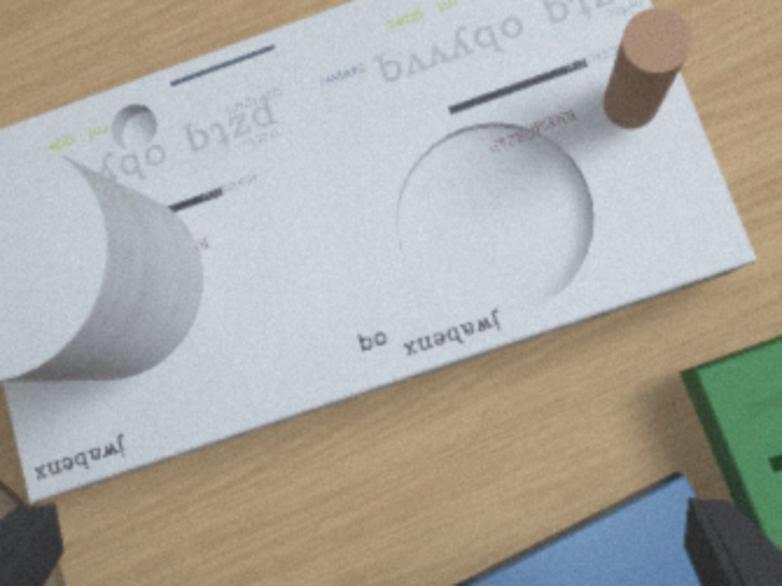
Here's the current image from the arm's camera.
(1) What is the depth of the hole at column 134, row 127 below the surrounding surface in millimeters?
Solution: 6
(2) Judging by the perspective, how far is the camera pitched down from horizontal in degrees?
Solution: 80
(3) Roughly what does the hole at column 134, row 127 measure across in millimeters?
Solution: 12
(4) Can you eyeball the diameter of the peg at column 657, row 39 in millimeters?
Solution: 12
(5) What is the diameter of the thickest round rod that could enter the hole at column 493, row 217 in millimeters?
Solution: 44
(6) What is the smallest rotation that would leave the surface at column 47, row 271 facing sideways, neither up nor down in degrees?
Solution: 90
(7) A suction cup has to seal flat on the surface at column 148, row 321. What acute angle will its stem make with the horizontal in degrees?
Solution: 0
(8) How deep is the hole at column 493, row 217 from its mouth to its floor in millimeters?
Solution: 4
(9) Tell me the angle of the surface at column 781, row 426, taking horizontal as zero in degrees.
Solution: 0
